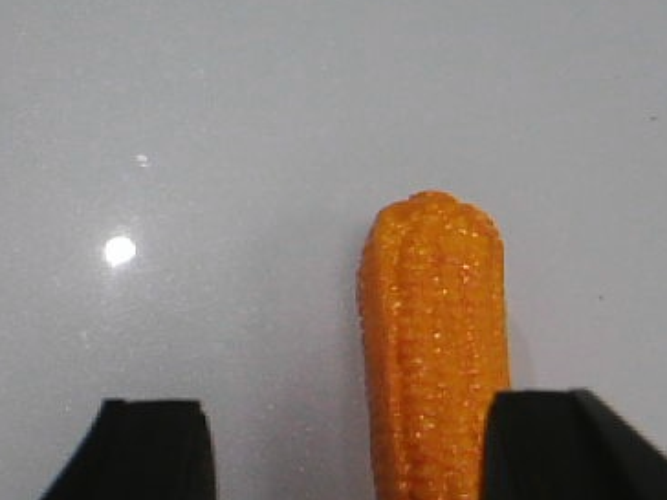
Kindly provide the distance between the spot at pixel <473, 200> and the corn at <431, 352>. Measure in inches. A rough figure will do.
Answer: Approximately 4 in
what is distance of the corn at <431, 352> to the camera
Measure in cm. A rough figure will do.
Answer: Approximately 26 cm
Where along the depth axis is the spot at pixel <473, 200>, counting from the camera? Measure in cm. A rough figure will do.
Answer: Approximately 33 cm
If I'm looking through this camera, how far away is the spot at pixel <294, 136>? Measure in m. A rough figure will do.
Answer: Approximately 0.35 m
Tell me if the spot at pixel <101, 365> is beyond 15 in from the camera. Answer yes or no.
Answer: No
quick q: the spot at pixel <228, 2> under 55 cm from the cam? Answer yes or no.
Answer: Yes
